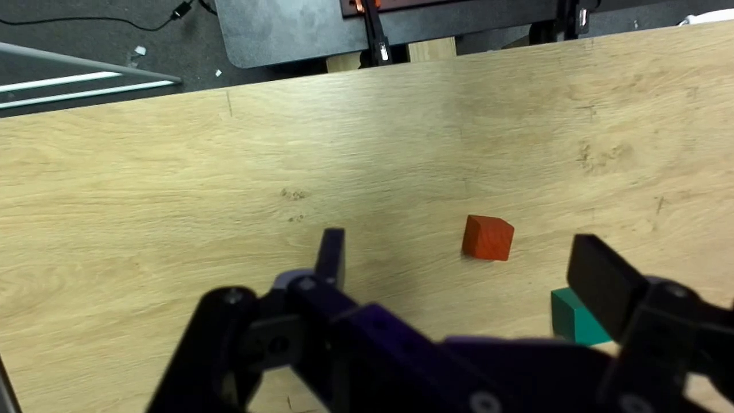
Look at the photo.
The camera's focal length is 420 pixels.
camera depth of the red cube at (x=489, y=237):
458 mm
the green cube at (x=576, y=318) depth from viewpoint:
478 mm
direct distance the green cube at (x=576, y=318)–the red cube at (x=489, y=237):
141 mm
